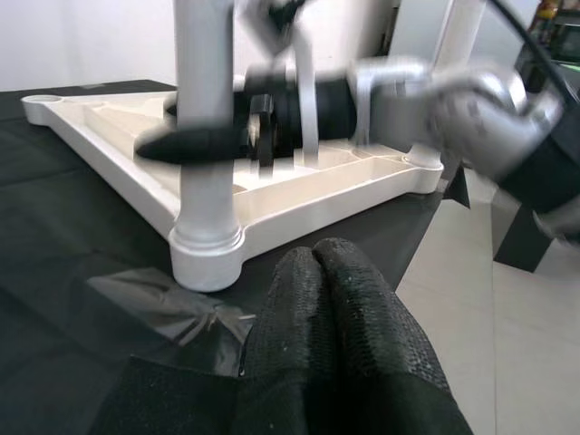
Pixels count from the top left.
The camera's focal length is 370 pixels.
Operator: I need the depth offset of the spot at column 128, row 281 relative to the spot at column 508, row 128, please. Use cm.
Robot: 5.6
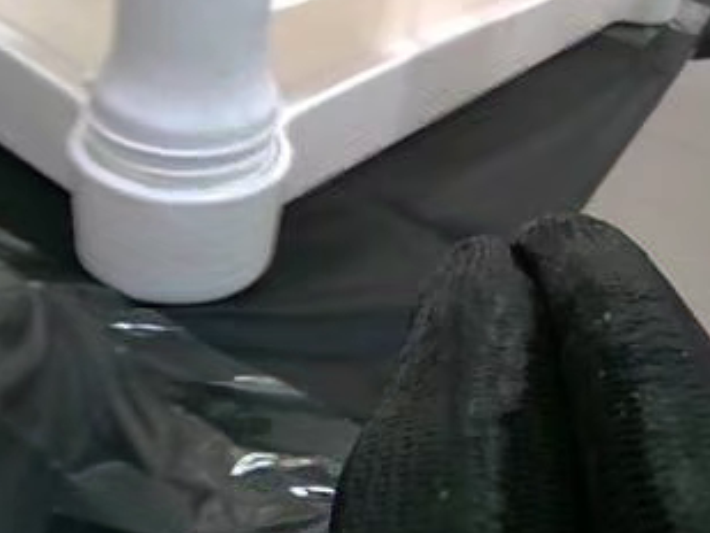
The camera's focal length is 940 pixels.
Operator: I need the depth offset of the spot at column 352, row 348 relative to the spot at column 642, row 304, please. Use cm.
Robot: 17.4
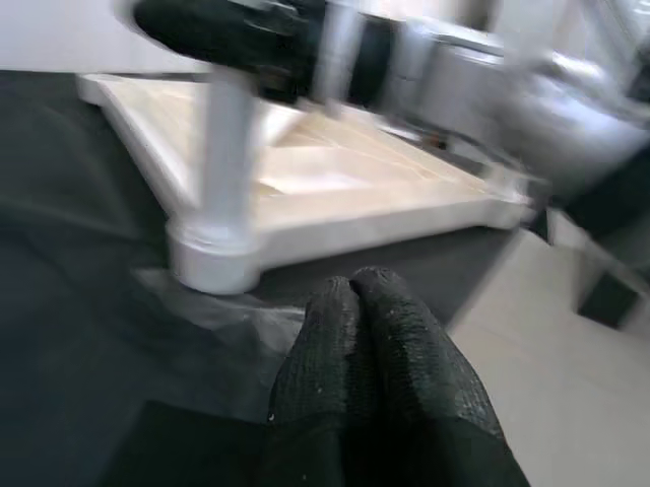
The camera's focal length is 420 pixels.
Operator: I need the depth offset of the spot at column 467, row 264 relative to the spot at column 221, row 26, please. Use cm.
Robot: 19.0
